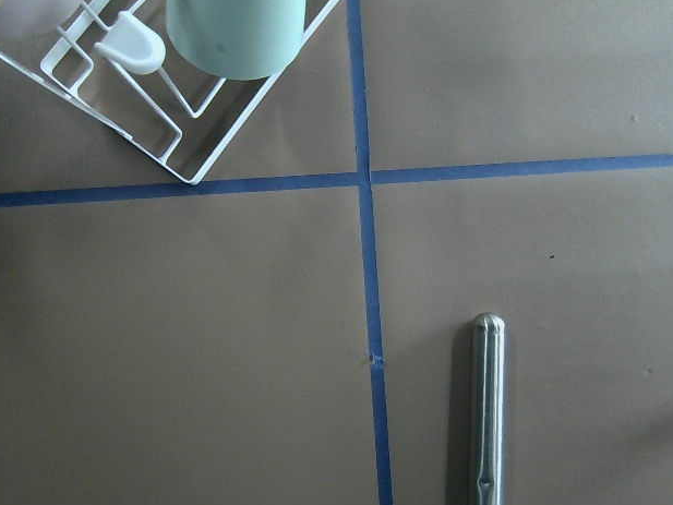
depth of pixel (395, 188): 36.9 cm.
pixel (166, 251) depth value: 36.1 cm.
pixel (230, 134) observed depth: 36.0 cm.
